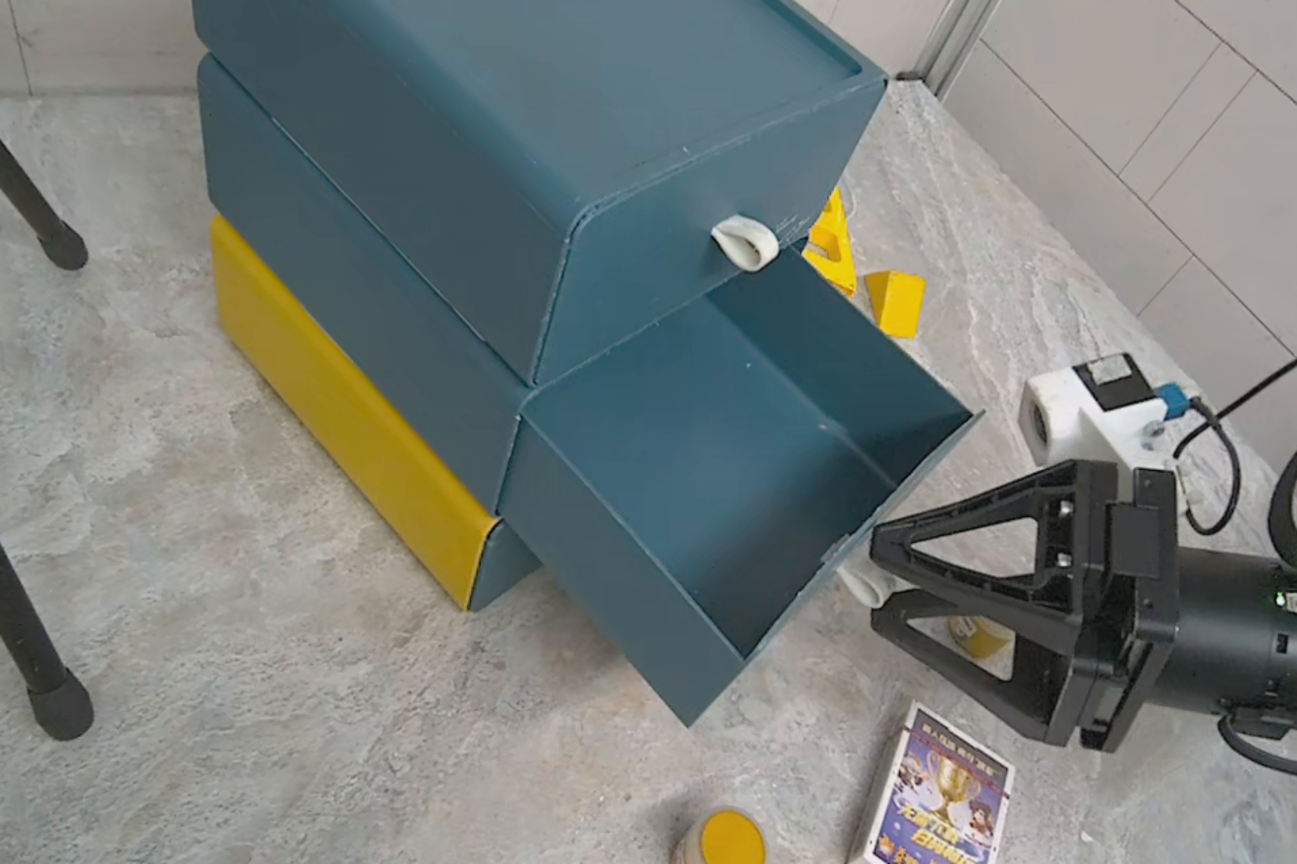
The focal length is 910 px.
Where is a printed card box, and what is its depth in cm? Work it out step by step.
Location: (928, 819)
Edge pixels: (875, 801), (999, 837)
Span in pixels = √((999 - 875)² + (837 - 801)²) = 129 px
True span ≈ 6.3 cm
Depth = focal length · true span / span in pixels = 910 · 6.3 / 129 = 44.4 cm
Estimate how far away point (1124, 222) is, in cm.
76.3
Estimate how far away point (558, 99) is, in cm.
27.0
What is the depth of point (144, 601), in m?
0.380
